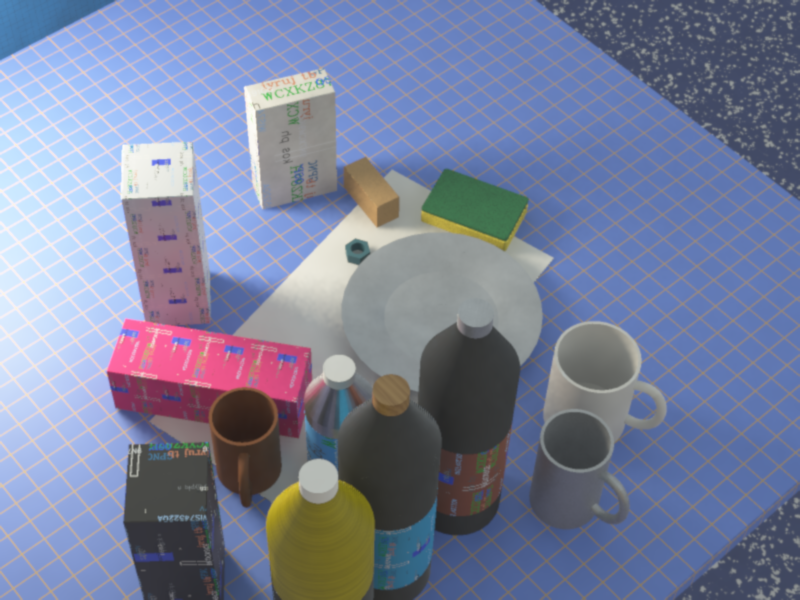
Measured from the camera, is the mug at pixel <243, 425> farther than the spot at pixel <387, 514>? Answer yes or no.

yes

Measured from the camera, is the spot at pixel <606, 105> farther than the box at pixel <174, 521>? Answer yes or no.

yes

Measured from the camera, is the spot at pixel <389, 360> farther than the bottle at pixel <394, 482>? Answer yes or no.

yes

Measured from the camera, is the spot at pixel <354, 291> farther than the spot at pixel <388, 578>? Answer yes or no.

yes

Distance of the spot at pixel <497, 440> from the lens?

The spot at pixel <497, 440> sits about 4.4 ft away.

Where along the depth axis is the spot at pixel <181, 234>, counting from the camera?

About 4.9 ft from the camera.

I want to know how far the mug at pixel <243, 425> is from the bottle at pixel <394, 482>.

Somewhere around 1.0 ft.

